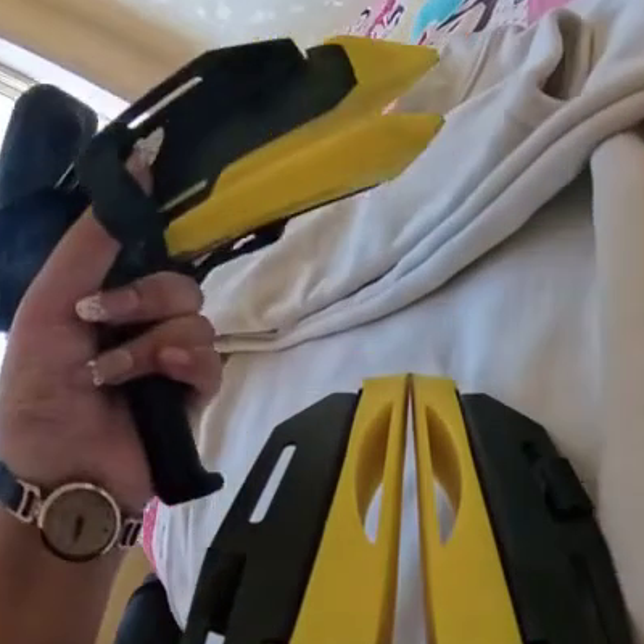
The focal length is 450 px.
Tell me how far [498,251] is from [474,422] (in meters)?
0.10

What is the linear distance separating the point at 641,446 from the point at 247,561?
0.08 metres

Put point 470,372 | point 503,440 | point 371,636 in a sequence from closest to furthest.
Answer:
point 371,636 < point 503,440 < point 470,372

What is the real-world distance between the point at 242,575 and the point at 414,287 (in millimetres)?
164

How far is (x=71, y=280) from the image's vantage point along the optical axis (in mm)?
157

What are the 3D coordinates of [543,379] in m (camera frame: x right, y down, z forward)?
(0.069, 0.016, 0.128)

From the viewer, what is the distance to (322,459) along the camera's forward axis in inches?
3.55

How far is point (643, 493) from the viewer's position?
2.49 inches

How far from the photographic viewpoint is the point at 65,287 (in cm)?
15.6

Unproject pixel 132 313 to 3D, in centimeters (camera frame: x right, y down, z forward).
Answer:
(-7.0, -0.5, 16.3)

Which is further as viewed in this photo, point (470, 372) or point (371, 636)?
point (470, 372)

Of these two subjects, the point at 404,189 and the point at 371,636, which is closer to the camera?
the point at 371,636

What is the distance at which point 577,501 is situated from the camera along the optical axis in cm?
6.9

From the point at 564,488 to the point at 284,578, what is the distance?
0.05 m

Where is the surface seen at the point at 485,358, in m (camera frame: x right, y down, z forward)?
(0.060, 0.012, 0.158)

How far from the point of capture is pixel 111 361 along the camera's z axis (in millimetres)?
160

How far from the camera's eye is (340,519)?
0.249ft

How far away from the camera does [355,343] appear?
257 millimetres

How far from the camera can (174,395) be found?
18.2 centimetres

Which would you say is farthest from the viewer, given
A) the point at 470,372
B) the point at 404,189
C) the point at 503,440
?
the point at 404,189

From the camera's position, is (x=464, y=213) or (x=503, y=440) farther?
(x=464, y=213)

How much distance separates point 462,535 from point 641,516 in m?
0.03

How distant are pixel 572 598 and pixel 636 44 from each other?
151mm
